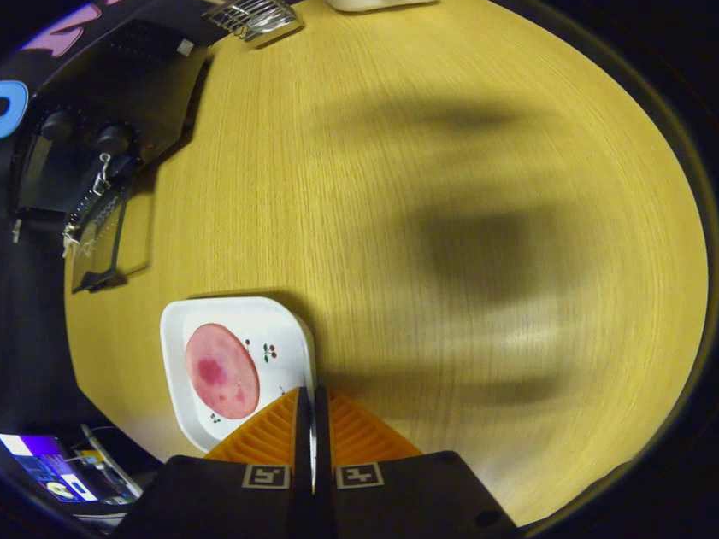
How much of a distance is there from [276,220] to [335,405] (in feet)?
0.42

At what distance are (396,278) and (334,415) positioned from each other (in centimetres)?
8.2

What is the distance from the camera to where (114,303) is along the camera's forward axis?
0.919ft

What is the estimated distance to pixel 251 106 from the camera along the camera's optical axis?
19.2cm

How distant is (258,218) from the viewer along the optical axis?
0.580 ft

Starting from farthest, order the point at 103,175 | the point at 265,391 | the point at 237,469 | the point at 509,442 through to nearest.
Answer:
1. the point at 103,175
2. the point at 265,391
3. the point at 509,442
4. the point at 237,469

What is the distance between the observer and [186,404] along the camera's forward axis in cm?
18.4

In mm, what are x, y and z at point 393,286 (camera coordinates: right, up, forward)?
(18, -10, 142)

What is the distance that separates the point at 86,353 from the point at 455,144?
0.75 m

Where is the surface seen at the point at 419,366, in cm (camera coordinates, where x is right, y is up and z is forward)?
(3.2, -5.7, 13.4)

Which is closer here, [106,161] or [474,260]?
[474,260]

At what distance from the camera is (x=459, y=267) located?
0.13 meters

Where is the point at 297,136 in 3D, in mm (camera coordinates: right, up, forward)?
(-39, 106, 170)

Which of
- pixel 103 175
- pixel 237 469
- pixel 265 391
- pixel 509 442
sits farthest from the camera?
pixel 103 175

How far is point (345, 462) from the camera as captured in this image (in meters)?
0.07

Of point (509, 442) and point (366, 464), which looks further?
point (509, 442)

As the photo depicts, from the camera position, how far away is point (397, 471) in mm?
61

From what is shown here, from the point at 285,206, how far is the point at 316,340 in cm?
9.7

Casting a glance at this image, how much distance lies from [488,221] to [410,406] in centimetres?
11.6

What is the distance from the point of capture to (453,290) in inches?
5.18

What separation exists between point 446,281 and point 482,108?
118 mm

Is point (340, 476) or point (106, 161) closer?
point (340, 476)

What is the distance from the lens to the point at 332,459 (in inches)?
2.88
